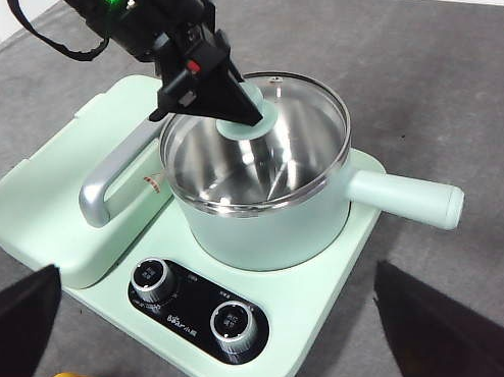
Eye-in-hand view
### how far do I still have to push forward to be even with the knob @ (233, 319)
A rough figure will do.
About 18 centimetres, forward only.

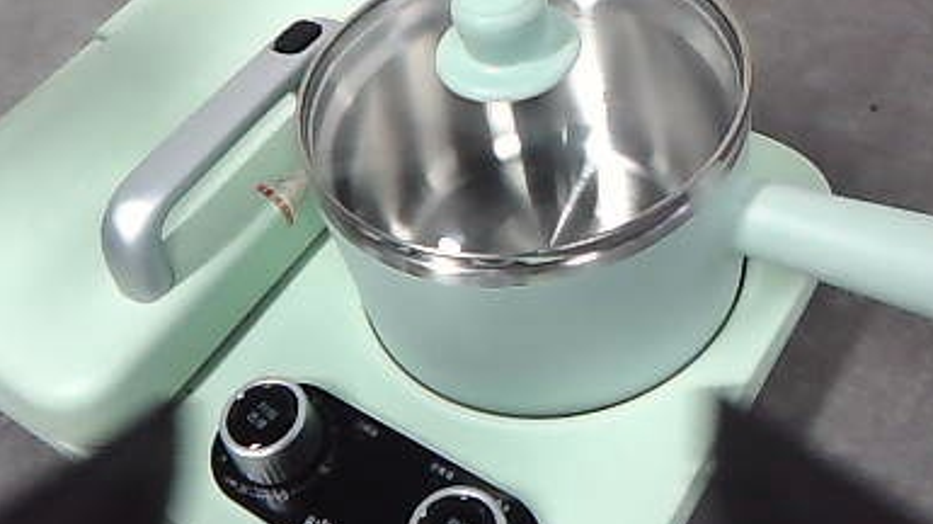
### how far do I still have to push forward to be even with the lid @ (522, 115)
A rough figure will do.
About 23 centimetres, forward only.

